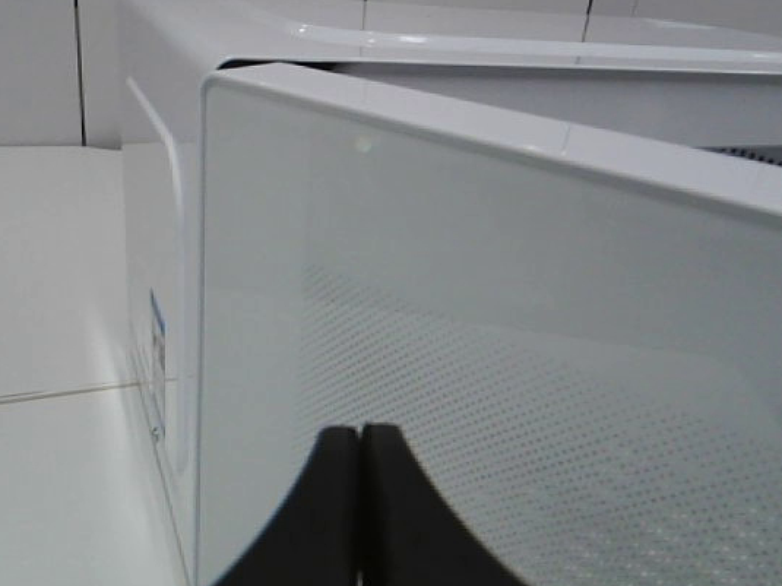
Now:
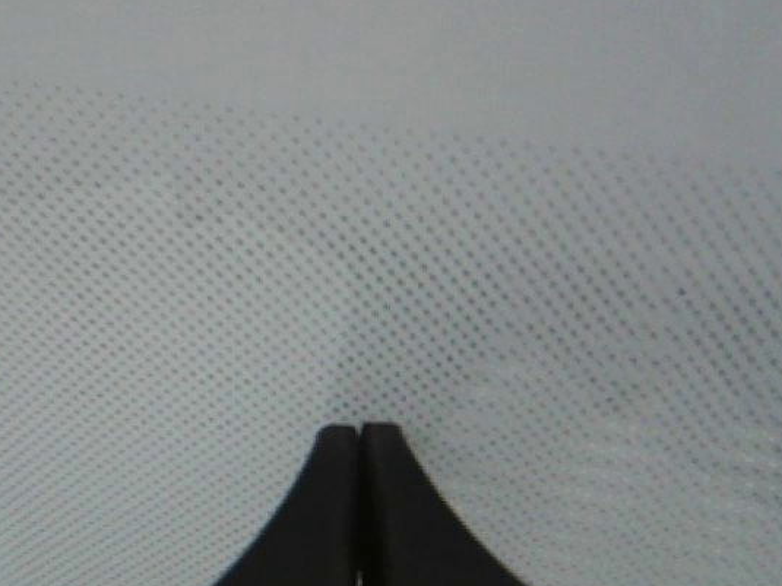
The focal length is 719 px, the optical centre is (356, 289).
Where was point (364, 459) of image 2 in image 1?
on the gripper
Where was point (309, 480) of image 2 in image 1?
on the gripper
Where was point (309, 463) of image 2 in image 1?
on the gripper
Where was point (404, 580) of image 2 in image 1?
on the gripper
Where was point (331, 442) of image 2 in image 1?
on the gripper
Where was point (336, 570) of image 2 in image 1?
on the gripper
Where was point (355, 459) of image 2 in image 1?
on the gripper
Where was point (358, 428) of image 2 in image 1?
on the gripper
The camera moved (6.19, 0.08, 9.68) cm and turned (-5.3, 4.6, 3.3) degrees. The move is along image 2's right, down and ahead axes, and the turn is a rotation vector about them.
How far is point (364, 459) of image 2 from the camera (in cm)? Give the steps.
In image 1: it moves with the camera, so can't triangulate
Depth by eye: about 10.4 cm
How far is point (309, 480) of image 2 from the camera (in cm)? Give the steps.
In image 1: it moves with the camera, so can't triangulate
Depth by eye: about 9.7 cm
